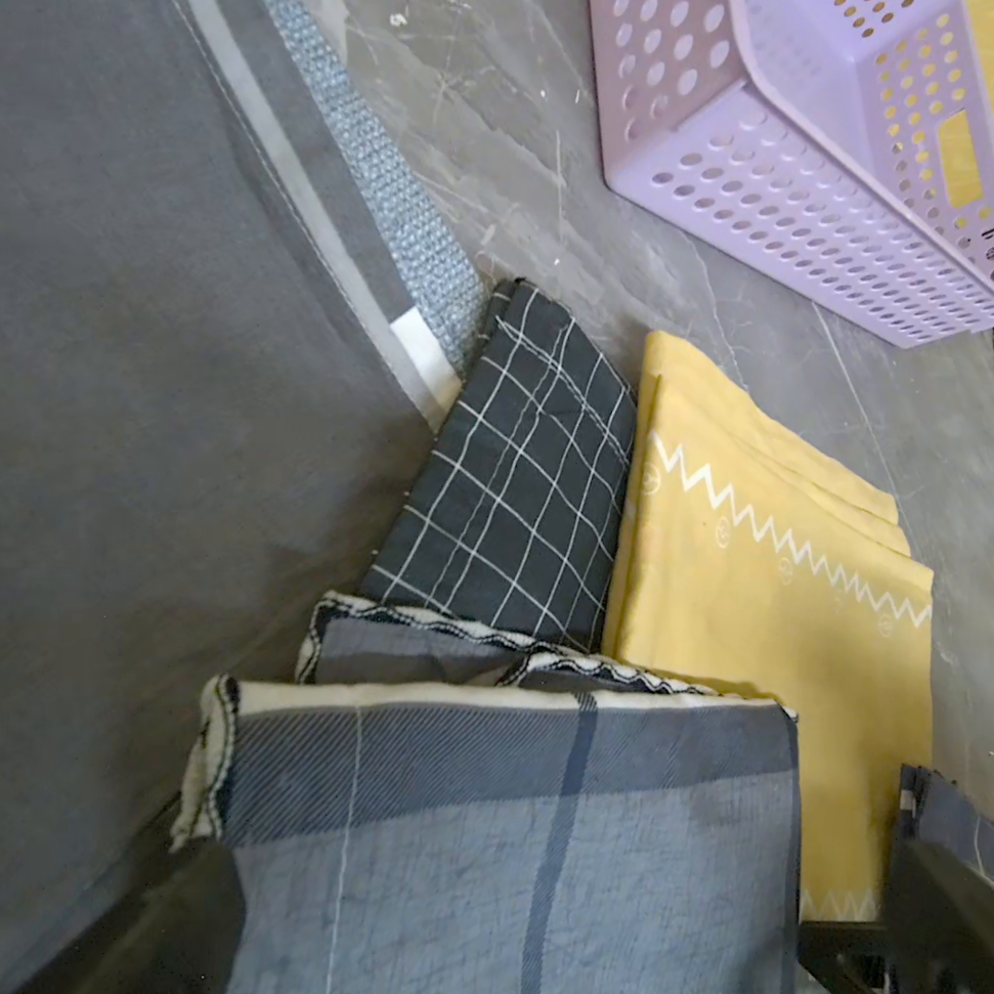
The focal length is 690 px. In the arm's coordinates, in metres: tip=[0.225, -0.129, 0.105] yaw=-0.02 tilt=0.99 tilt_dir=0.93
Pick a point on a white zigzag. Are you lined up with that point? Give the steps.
White zigzag: at (886, 603)
Where the gripper would land if lowered vertically: (346, 819)
Gap right in the picture ≈ 0.305 m
Gap up in the picture ≈ 0.067 m
Picture right, in the arm's axes = (cos(yaw), sin(yaw)) = (cos(-0.02), sin(-0.02)) = (1.000, -0.020)
Picture up, in the arm's axes = (-sin(yaw), cos(yaw)) = (0.020, 1.000)
Move = gap right * picture right + gap up * picture up = 0.305 * (1.000, -0.020) + 0.067 * (0.020, 1.000) = (0.306, 0.061) m
New position = tip + move = (0.225, -0.129) + (0.306, 0.061) = (0.531, -0.068) m
Length of the move = sqrt(0.306^2 + 0.061^2) = 0.312 m
Lined up (within 0.02 m)? 0.312 >= 0.02, so no
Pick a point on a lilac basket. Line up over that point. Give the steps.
Lilac basket: at (748, 142)
Where the gripper would land if lowered vertically: (346, 819)
Gap right in the picture ≈ 0.141 m
Gap up in the picture ≈ 0.222 m
Picture right, in the arm's axes = (cos(yaw), sin(yaw)) = (cos(-0.02), sin(-0.02)) = (1.000, -0.020)
Picture up, in the arm's axes = (-sin(yaw), cos(yaw)) = (0.020, 1.000)
Move = gap right * picture right + gap up * picture up = 0.141 * (1.000, -0.020) + 0.222 * (0.020, 1.000) = (0.145, 0.219) m
New position = tip + move = (0.225, -0.129) + (0.145, 0.219) = (0.370, 0.090) m
Length of the move = sqrt(0.145^2 + 0.219^2) = 0.263 m
Lined up before the move (within 0.02 m)? 0.263 >= 0.02, so no
